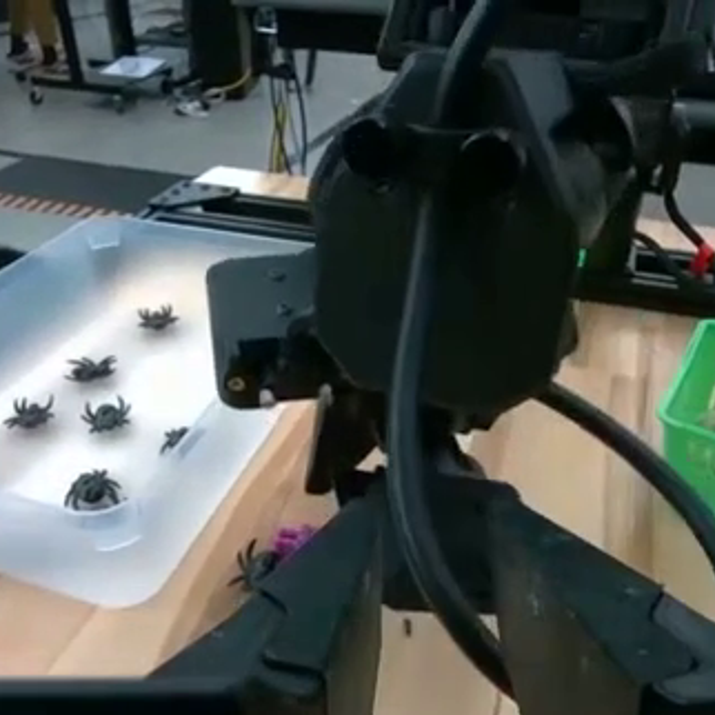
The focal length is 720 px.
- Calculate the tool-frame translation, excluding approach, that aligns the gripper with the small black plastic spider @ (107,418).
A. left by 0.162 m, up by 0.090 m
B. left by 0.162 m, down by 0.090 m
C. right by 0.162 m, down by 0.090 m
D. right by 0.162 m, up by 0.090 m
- B. left by 0.162 m, down by 0.090 m
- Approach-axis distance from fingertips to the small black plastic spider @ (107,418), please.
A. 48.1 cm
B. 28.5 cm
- B. 28.5 cm
